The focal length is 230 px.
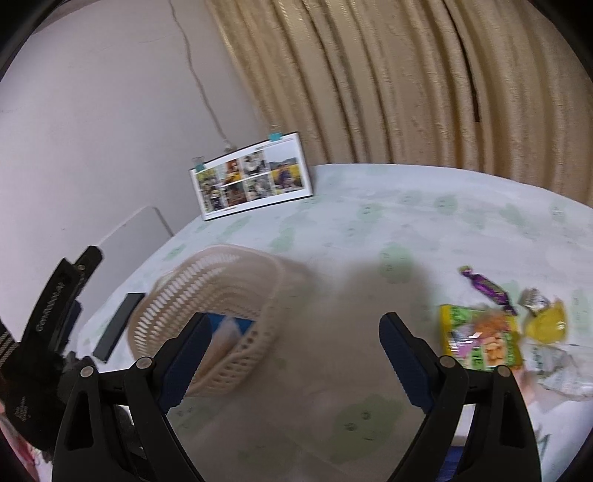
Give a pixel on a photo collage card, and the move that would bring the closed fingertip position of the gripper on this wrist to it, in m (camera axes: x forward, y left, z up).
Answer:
[252,174], offset (0.352, 0.096, 0.208)

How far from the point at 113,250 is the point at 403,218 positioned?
3.371ft

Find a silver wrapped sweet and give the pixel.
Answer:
(534, 299)

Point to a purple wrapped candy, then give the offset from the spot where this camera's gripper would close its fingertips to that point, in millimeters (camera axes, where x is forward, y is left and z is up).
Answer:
(487, 287), offset (43, -201, -1)

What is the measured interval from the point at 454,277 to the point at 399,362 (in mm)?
190

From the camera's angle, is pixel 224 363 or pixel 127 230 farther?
pixel 127 230

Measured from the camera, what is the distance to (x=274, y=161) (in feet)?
1.500

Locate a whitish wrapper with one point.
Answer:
(556,365)

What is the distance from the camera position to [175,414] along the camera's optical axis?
178 millimetres

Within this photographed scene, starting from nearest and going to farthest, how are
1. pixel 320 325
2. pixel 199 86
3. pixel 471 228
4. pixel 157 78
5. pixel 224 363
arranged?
pixel 224 363 < pixel 320 325 < pixel 471 228 < pixel 157 78 < pixel 199 86

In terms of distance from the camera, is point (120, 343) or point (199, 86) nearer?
point (120, 343)

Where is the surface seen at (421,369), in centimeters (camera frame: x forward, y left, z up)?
(6.4, -4.5, -4.2)

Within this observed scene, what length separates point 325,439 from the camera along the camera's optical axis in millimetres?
135

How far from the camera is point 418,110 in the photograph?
0.635m

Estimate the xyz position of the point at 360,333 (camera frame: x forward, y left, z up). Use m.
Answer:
(0.205, -0.064, -0.079)

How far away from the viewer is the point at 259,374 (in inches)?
7.92

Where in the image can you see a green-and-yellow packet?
(483, 340)

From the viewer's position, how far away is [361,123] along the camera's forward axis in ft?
2.531

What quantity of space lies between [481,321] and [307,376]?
16.4cm

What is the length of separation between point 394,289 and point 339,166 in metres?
0.339

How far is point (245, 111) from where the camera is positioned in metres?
1.039

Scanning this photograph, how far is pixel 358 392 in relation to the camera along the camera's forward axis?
16.0cm

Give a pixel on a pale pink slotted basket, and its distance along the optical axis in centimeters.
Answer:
(208, 282), 28.1 centimeters
